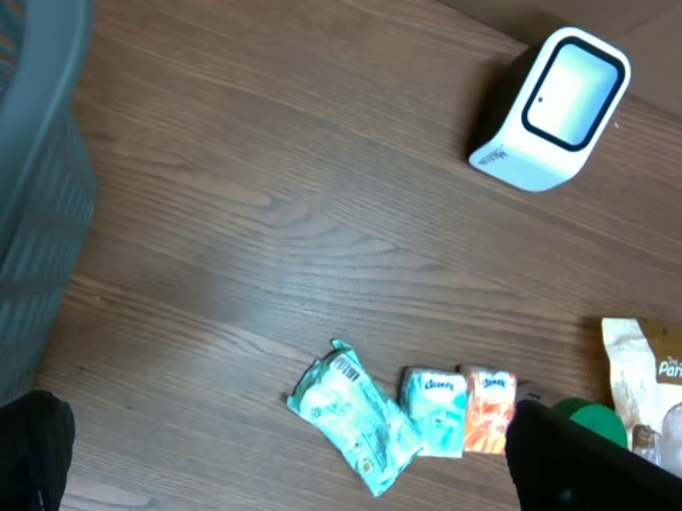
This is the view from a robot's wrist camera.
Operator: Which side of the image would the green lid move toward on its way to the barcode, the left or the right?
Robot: left
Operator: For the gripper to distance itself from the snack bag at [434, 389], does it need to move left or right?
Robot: left
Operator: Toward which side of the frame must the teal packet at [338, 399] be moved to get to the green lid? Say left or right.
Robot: right
